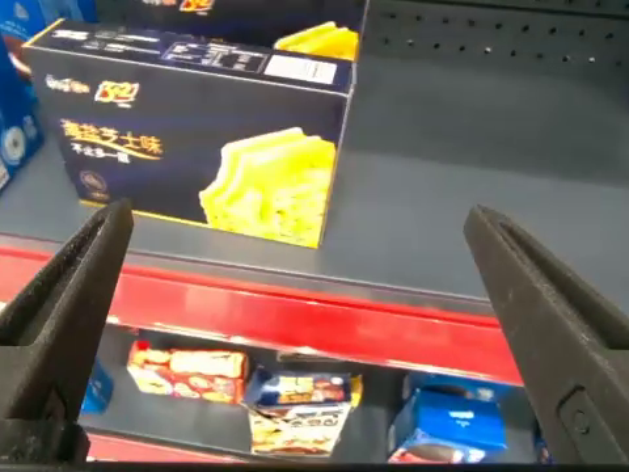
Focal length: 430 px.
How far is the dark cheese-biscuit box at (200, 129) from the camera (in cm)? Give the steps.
Physical span: about 15.6 cm
Opposite edges: (40, 99), (335, 155)
Apparent span = sqrt((335 - 40)^2 + (155 - 99)^2) = 300 px
Distance from the camera = focal length * physical span / apparent span = 430 * 15.6 / 300 = 22.4 cm
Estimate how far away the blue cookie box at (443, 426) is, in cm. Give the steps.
Physical span: about 12.8 cm
Opposite edges: (393, 423), (504, 430)
Apparent span = sqrt((504 - 393)^2 + (430 - 423)^2) = 111 px
Distance from the camera = focal length * physical span / apparent span = 430 * 12.8 / 111 = 49.6 cm
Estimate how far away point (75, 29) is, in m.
0.214
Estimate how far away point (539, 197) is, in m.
0.302
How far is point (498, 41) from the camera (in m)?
0.394
